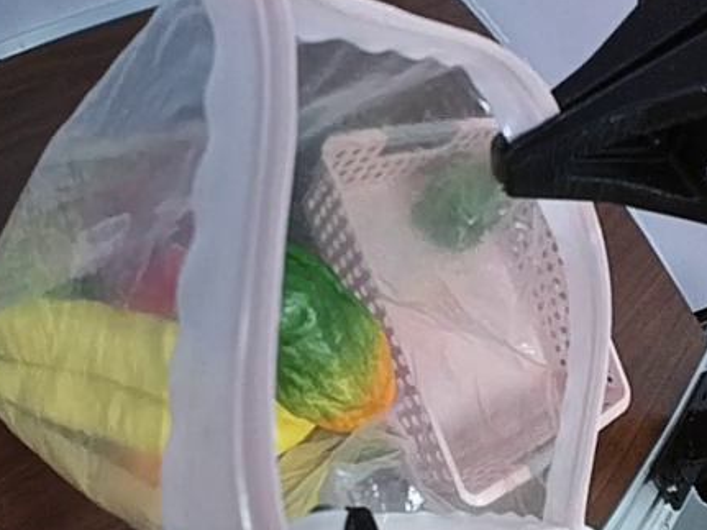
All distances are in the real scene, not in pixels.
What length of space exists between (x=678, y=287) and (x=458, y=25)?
46.6 cm

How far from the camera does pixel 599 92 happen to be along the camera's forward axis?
12.0 cm

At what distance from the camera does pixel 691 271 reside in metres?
0.716

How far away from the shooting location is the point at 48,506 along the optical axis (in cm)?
31.4

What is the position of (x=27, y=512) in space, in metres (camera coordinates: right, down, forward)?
(-0.221, 0.172, 0.307)

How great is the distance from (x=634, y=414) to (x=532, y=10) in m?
0.544

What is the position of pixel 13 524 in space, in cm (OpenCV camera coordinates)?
(-22.9, 17.9, 29.9)

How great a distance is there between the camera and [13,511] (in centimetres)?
30.3

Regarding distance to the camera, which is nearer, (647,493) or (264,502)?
(264,502)

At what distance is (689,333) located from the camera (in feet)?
2.126

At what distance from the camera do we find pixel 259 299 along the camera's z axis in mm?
61

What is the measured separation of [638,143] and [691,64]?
3.2 cm

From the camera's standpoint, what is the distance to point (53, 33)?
443mm

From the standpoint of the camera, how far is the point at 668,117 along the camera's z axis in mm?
111

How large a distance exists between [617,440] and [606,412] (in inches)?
5.49

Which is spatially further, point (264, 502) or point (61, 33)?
point (61, 33)
